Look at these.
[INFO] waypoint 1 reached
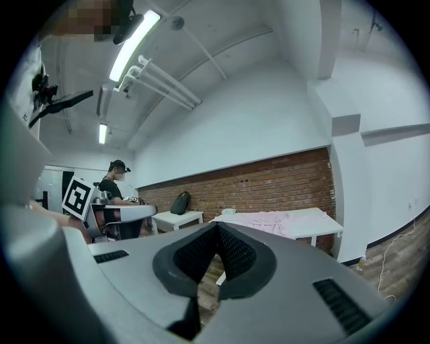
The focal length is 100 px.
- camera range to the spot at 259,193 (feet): 4.0
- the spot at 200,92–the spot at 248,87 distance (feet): 3.2
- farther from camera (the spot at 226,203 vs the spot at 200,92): spot at 200,92
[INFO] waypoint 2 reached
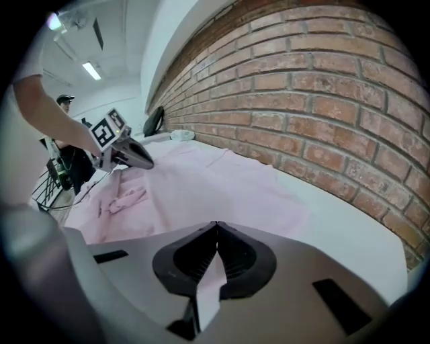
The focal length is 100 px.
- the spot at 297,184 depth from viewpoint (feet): 0.7
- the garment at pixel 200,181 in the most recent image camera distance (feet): 0.8
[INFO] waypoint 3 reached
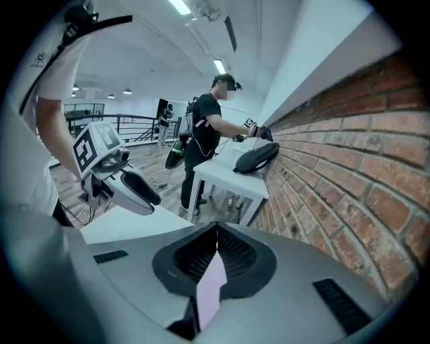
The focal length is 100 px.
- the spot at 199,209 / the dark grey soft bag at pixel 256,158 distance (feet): 3.3
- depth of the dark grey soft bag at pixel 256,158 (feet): 2.7
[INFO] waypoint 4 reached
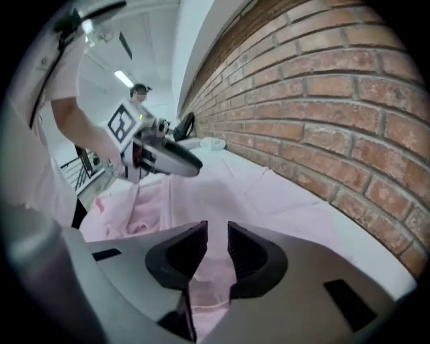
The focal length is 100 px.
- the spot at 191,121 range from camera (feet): 4.1
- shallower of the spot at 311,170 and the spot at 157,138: spot at 157,138
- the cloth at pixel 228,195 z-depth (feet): 0.7
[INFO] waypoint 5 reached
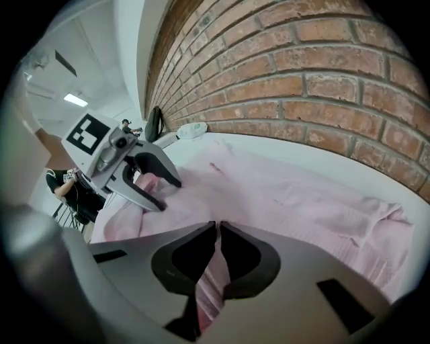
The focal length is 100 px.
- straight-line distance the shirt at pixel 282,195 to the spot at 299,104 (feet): 0.7
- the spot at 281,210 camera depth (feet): 0.4
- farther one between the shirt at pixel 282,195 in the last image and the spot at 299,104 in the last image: spot at 299,104 in the last image
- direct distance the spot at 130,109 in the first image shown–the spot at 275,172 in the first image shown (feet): 10.7
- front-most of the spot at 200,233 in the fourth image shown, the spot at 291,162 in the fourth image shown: spot at 200,233 in the fourth image shown
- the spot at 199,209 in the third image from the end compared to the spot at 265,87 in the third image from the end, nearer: spot at 199,209 in the third image from the end
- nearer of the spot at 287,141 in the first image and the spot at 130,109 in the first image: spot at 287,141 in the first image
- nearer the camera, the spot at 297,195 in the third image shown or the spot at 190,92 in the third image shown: spot at 297,195 in the third image shown
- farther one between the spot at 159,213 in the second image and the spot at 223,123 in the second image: spot at 223,123 in the second image
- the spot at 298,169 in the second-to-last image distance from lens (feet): 0.8
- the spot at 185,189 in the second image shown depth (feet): 0.7
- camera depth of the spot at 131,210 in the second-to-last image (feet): 0.6
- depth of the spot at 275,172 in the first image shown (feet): 3.7
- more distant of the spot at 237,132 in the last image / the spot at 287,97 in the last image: spot at 237,132 in the last image
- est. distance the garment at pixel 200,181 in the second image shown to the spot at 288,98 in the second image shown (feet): 1.0
